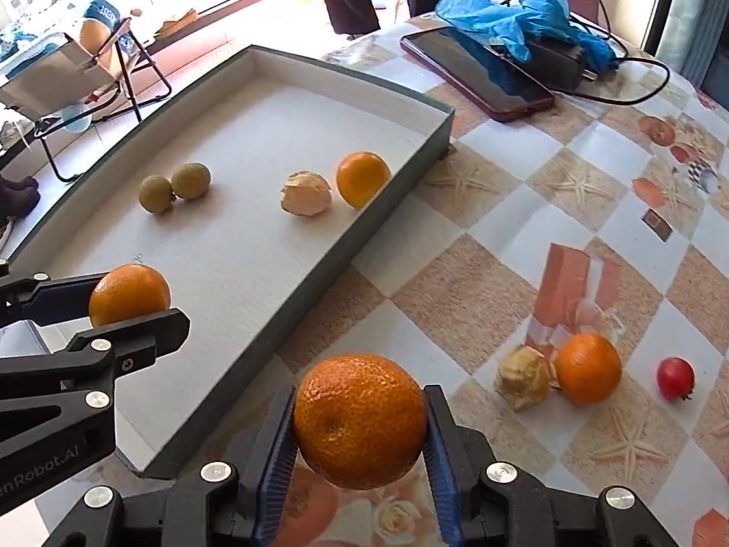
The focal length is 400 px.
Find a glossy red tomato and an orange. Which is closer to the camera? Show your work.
Glossy red tomato: at (674, 370), depth ≈ 16.7 cm
Orange: at (361, 413), depth ≈ 9.5 cm
Depths: 9.5 < 16.7
Answer: orange
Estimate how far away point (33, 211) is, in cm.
116.7
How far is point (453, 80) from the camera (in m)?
0.32
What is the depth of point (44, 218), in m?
0.23
